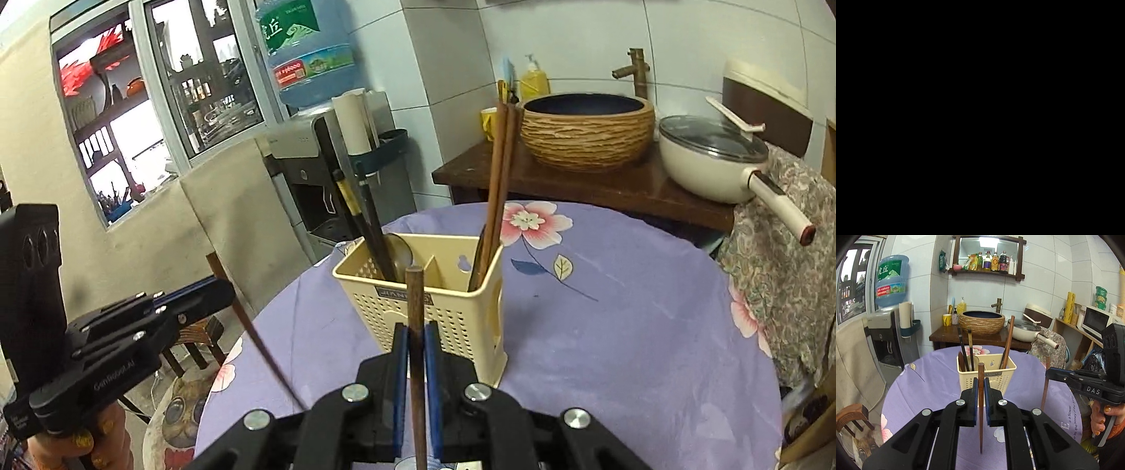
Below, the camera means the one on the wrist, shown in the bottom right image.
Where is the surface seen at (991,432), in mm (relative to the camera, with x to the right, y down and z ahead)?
(29, 217, 244)

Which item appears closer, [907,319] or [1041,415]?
[1041,415]

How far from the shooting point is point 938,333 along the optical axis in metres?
0.83

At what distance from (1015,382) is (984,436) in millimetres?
252

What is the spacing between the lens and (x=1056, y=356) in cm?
80.0

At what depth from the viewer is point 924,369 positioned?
1.434 ft

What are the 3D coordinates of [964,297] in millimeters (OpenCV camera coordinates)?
(-169, -571, 1046)

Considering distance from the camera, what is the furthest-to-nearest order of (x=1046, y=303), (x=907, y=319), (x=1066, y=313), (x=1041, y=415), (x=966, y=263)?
(x=1046, y=303)
(x=1066, y=313)
(x=966, y=263)
(x=907, y=319)
(x=1041, y=415)

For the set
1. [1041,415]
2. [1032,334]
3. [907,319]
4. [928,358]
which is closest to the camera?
[1041,415]

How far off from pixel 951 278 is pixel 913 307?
0.52 metres

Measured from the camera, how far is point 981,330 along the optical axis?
31.02 inches

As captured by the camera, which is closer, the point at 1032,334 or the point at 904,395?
the point at 904,395

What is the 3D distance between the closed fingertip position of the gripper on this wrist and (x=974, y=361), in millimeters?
173

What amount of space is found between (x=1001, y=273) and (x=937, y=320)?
730mm

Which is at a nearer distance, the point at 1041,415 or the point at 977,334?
the point at 1041,415

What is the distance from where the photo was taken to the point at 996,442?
216 mm

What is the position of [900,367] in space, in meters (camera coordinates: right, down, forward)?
(-0.597, 0.118, 0.661)

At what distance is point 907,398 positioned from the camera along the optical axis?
0.30 metres

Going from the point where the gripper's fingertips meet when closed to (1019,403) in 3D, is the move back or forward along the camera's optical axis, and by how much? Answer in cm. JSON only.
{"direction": "forward", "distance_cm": 19.9}

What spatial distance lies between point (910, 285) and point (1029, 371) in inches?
39.66

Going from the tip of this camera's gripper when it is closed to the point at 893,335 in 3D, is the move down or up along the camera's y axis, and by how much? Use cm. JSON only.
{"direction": "up", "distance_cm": 14.2}

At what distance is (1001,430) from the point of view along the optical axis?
250mm

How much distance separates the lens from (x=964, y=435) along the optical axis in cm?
22.9

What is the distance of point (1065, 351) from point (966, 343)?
877mm

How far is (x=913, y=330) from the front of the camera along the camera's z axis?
2.143ft

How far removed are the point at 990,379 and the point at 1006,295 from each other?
3.385 feet

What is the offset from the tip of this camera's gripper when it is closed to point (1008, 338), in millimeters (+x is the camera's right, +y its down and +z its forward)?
(78, -74, 164)
